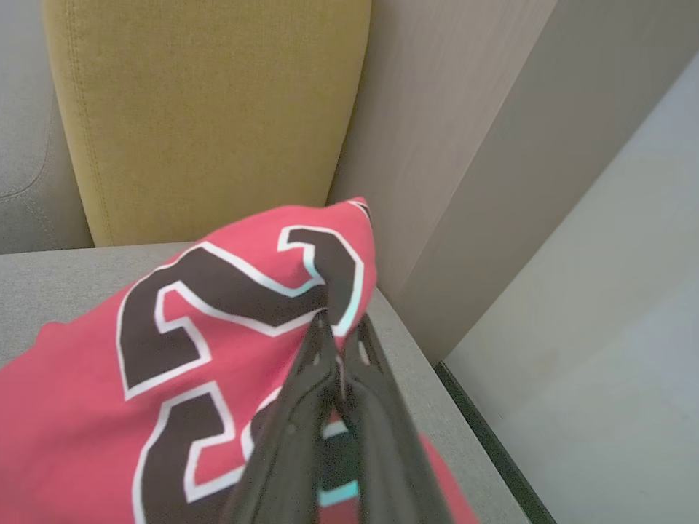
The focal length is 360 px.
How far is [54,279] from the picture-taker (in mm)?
279

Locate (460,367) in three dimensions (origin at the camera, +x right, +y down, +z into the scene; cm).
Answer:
(19.8, 19.0, 63.5)

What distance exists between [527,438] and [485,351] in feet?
0.468

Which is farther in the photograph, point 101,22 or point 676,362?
point 676,362

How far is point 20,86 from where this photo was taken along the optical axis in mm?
526

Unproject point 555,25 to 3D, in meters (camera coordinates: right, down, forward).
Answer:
(0.145, -0.167, 0.265)

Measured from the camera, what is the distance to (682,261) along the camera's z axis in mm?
372

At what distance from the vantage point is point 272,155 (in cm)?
41.6

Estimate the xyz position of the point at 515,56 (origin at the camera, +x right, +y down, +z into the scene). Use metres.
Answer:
(0.125, -0.154, 0.284)

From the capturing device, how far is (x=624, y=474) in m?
0.424

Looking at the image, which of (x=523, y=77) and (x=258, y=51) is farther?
(x=258, y=51)

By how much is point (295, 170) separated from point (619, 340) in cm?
43.8

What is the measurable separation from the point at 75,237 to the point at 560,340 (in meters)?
0.650

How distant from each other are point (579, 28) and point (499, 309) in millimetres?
379

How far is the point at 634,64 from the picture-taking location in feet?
1.064

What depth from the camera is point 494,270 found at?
482mm

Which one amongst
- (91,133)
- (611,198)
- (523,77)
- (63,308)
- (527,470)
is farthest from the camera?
(527,470)

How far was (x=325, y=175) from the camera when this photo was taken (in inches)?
18.70

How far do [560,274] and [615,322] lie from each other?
85 mm

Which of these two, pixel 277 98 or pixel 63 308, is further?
pixel 277 98

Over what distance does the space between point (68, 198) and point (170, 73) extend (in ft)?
0.816

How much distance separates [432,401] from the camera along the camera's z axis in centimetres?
31.0

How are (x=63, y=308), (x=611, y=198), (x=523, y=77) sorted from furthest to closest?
1. (x=611, y=198)
2. (x=523, y=77)
3. (x=63, y=308)
